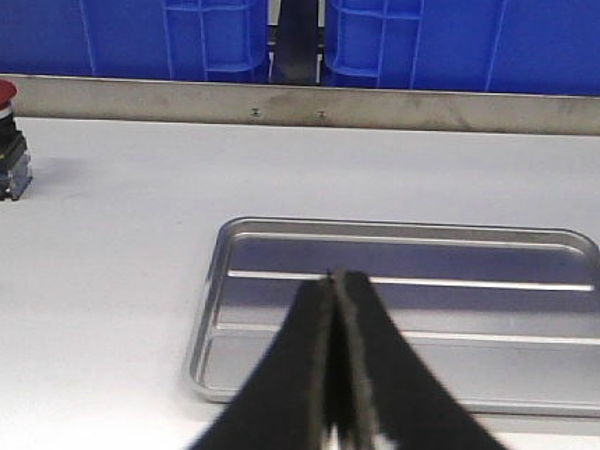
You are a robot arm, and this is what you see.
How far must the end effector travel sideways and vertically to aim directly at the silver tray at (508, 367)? Shift 9.0 centimetres right and 16.1 centimetres down.
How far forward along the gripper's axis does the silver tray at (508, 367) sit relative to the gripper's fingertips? Roughly 19.1 centimetres.
